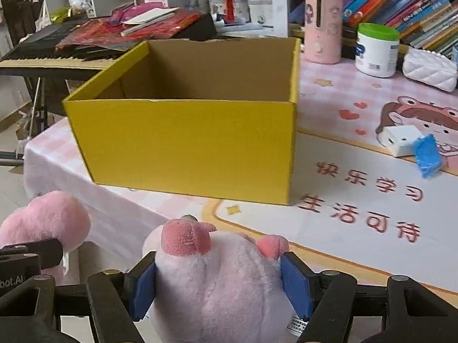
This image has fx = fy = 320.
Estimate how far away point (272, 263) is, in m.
0.13
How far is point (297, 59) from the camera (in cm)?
33.7
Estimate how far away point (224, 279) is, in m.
0.11
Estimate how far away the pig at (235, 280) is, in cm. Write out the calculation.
True size: about 4.8 cm
Edges: (156, 284), (280, 278)
Size in pixels = sqrt((280 - 156)^2 + (284 - 278)^2) = 124 px
Distance from the camera = focal length * true size / size in pixels = 320 * 4.8 / 124 = 12.4 cm
